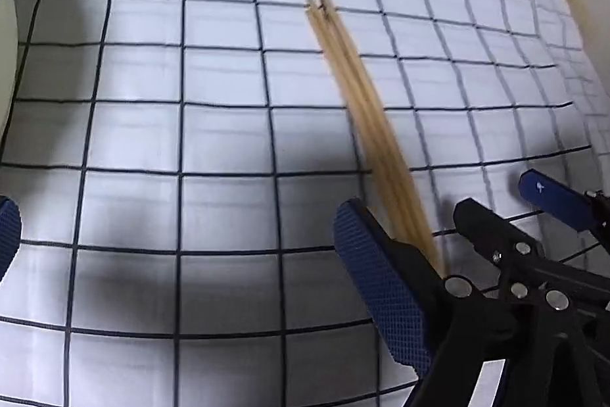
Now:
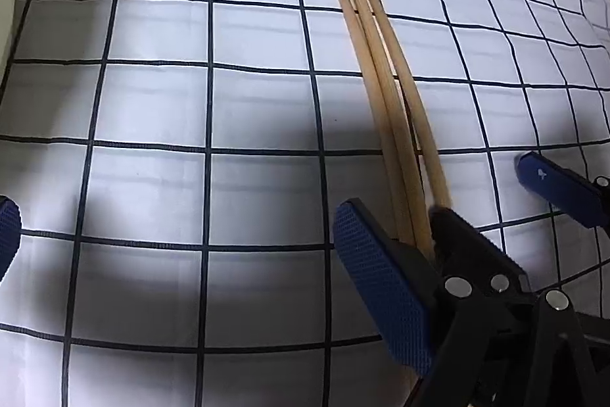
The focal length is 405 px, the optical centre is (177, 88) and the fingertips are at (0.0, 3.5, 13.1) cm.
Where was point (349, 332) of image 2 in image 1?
[304, 322]
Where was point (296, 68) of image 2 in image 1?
[256, 103]
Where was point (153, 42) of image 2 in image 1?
[135, 84]
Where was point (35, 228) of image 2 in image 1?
[38, 239]
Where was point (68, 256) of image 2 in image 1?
[67, 261]
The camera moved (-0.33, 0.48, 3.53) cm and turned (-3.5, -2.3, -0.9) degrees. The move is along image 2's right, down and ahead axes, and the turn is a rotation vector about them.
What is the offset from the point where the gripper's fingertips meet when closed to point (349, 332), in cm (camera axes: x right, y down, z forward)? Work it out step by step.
In image 1: (304, 322)
Lens distortion: too large to triangulate
Estimated depth: about 12.2 cm
Right of the camera: about 6.5 cm
Down from the camera: about 9.2 cm
Offset = (right, down, depth) - fingertips = (6.5, 9.2, 12.2) - (0.0, 3.5, 13.1) = (6.5, 5.7, -0.9) cm
Between the fingers? no
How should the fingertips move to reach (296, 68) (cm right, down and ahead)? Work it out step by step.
In image 1: (256, 103)
Lens distortion: too large to triangulate
Estimated depth: about 17.9 cm
Right of the camera = (x - centre x) * depth / focal length = (296 - 177) * 17.9 / 405 = 5.3 cm
Down from the camera = (y - centre y) * depth / focal length = (68 - 88) * 17.9 / 405 = -0.9 cm
Offset = (right, down, depth) - fingertips = (5.3, -0.9, 17.9) - (0.0, 3.5, 13.1) = (5.3, -4.4, 4.8) cm
Between the fingers? no
